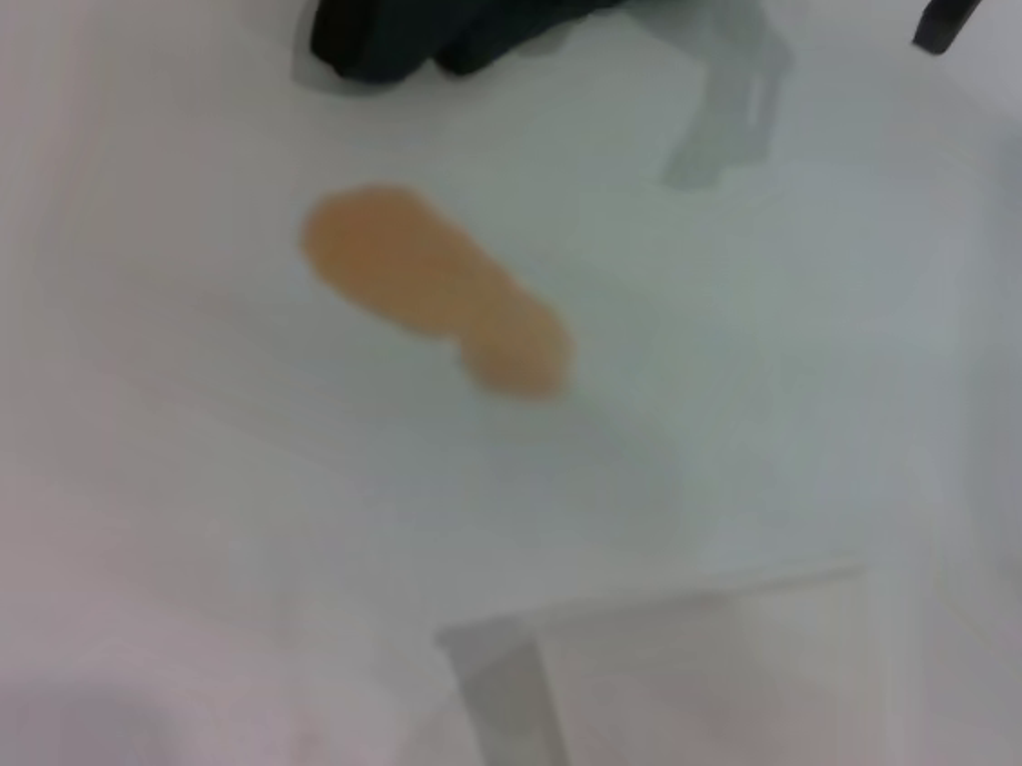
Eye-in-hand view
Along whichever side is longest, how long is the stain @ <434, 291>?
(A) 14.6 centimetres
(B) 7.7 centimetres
(B) 7.7 centimetres
